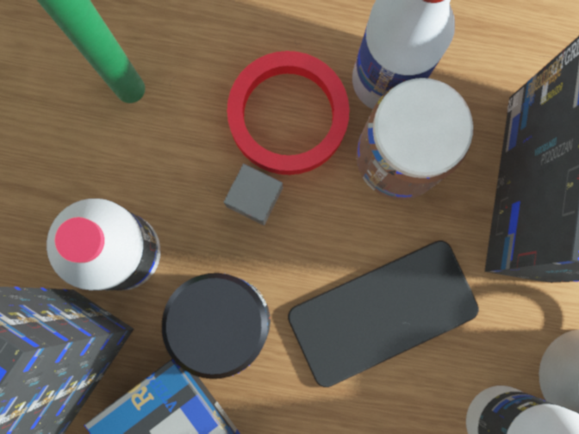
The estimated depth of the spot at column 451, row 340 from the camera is six hundred fifty-three millimetres.
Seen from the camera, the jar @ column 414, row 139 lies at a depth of five hundred forty-eight millimetres.
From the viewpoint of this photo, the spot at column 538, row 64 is six hundred seventy-eight millimetres away.
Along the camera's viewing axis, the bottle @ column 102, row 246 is five hundred thirty-two millimetres out.
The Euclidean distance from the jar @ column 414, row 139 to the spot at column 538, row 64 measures two hundred two millimetres.
